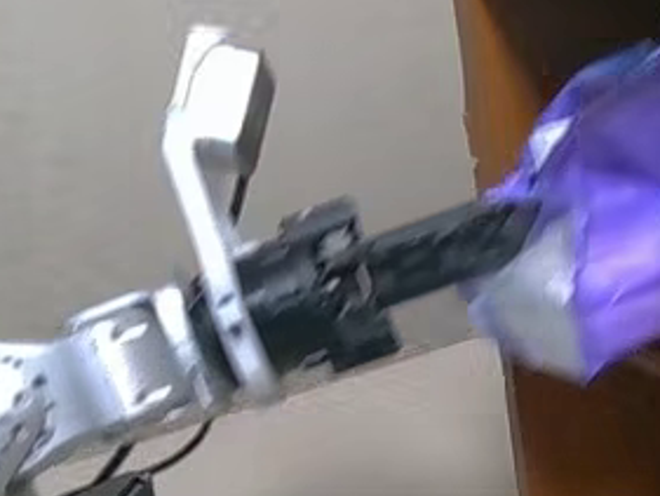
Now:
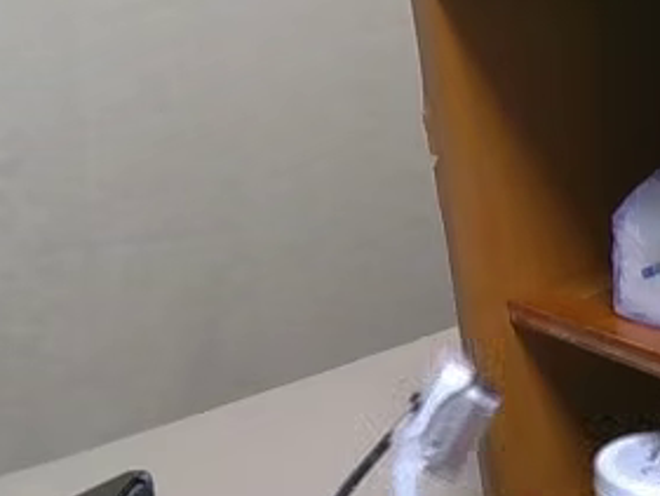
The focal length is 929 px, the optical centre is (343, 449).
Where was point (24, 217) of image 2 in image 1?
[75, 212]
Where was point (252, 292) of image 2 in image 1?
hidden
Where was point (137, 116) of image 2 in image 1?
hidden
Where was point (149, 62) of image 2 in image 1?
hidden
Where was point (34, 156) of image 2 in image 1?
[86, 151]
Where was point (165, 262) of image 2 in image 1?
hidden
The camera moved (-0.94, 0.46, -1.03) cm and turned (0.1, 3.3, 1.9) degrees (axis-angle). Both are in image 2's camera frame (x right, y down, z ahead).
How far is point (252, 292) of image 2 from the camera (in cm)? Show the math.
Same point in image 1: hidden, so can't triangulate
Estimated depth ~ 92.1 cm
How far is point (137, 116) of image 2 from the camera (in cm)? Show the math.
Same point in image 1: hidden, so can't triangulate
Estimated depth ~ 82.8 cm
